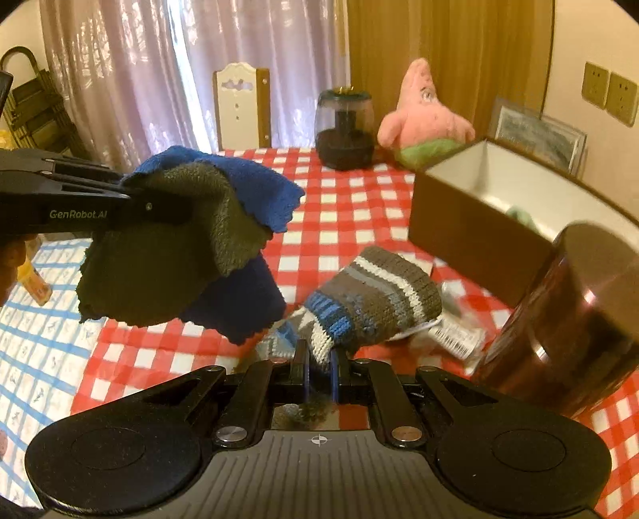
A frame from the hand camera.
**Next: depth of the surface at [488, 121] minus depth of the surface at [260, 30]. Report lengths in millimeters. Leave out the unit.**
-466

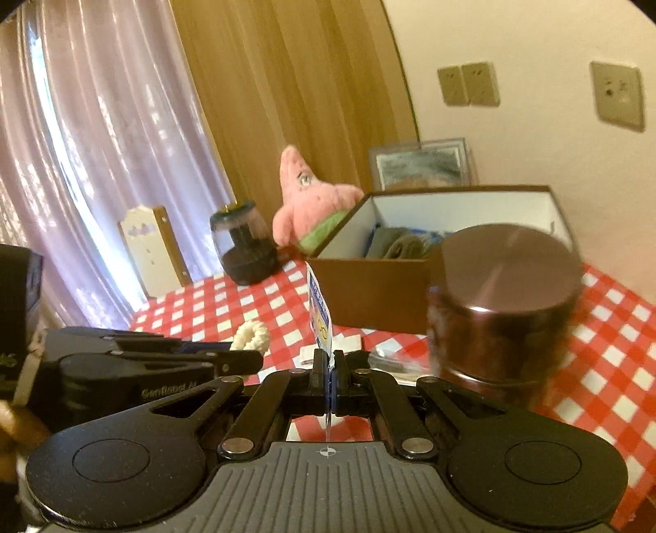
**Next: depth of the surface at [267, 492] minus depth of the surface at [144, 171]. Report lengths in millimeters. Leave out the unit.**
-1187

